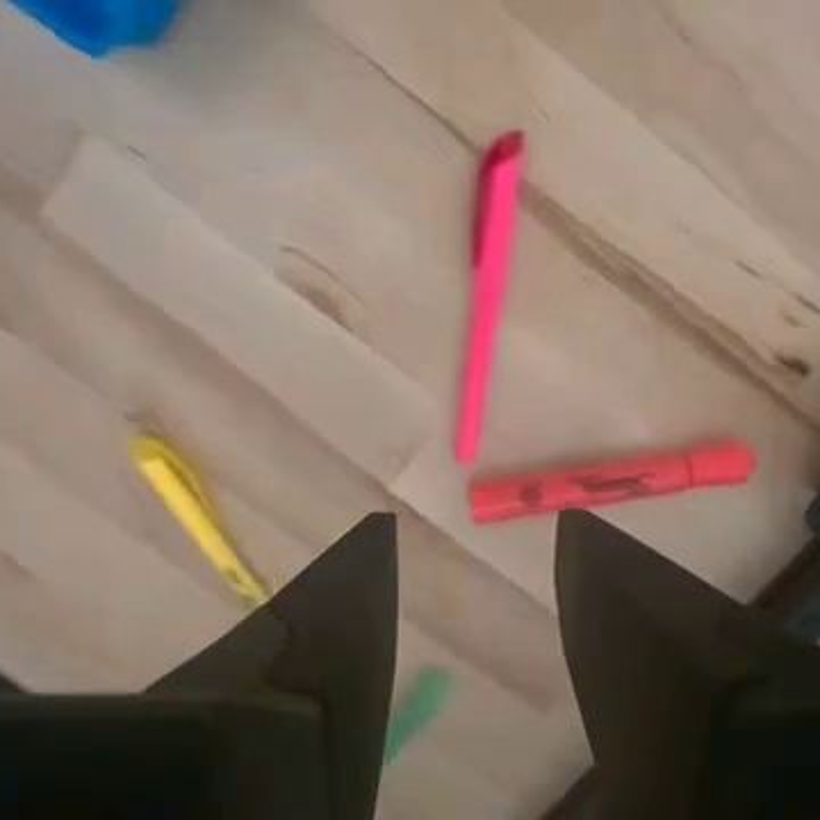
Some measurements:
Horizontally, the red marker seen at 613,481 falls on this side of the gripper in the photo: right
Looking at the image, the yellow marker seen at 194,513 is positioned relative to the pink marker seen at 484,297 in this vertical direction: down.
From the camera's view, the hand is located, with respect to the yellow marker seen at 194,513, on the right.
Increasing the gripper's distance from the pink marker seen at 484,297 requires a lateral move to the left.
